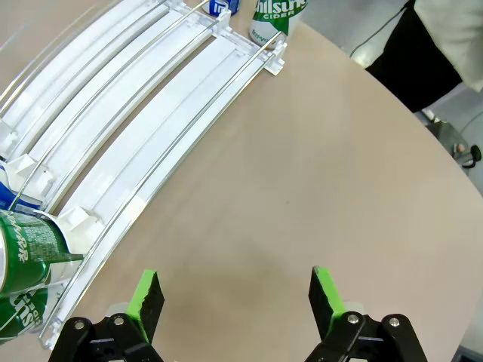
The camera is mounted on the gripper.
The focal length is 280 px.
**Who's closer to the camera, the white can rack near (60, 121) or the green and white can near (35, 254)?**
the green and white can

